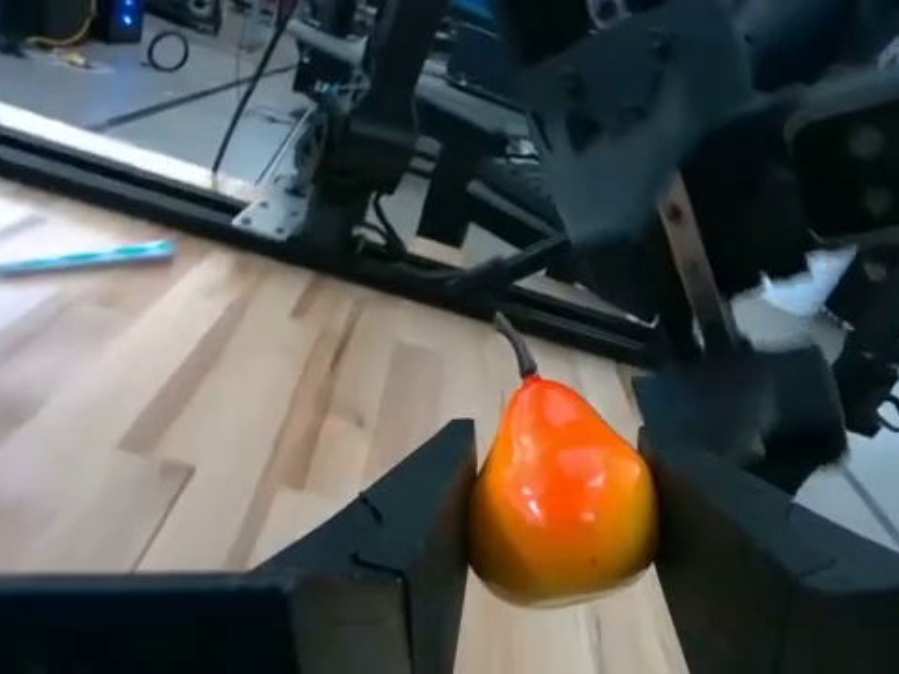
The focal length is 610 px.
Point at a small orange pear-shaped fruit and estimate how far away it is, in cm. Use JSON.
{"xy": [564, 508], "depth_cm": 8.5}
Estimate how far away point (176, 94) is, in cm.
361.5
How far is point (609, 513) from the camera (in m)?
0.085
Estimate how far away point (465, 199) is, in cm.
82.3
